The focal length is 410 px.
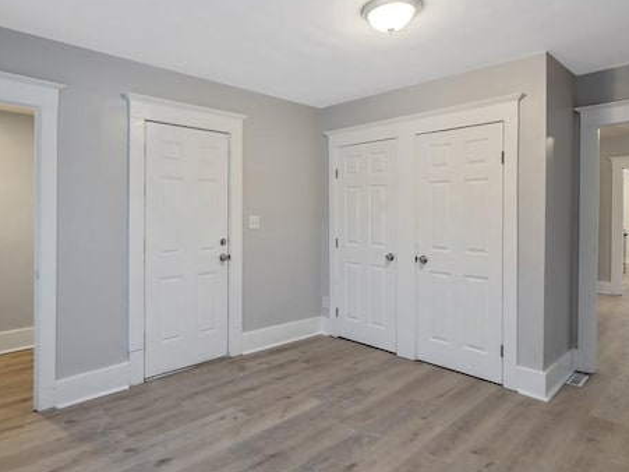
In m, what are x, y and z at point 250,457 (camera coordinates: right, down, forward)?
(-0.37, 1.23, 2.32)

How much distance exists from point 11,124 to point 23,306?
1.85 m

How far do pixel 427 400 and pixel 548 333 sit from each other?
110cm

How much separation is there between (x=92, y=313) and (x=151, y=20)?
209cm

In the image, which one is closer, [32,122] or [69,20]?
[69,20]

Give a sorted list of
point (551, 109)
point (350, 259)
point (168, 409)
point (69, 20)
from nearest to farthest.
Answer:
1. point (69, 20)
2. point (168, 409)
3. point (551, 109)
4. point (350, 259)

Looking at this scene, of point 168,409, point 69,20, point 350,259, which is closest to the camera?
point 69,20

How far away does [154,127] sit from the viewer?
10.4ft

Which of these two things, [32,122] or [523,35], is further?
[32,122]

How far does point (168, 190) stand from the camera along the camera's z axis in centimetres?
332

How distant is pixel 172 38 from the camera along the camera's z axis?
267 centimetres

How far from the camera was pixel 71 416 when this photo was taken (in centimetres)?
262

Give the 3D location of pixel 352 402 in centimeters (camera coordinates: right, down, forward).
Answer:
(25, 118, 306)

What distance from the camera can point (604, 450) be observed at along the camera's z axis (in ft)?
8.58

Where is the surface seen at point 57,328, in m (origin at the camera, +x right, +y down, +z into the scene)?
(-1.81, 0.65, 2.72)

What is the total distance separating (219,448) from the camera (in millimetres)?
2380

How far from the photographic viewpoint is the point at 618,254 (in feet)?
23.6

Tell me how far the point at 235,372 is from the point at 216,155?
1.91 metres

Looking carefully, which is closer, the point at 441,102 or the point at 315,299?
the point at 441,102

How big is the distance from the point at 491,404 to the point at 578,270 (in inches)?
60.9

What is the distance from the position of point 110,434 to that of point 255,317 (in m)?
1.83

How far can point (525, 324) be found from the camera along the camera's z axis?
340cm

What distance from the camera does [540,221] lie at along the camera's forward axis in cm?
329
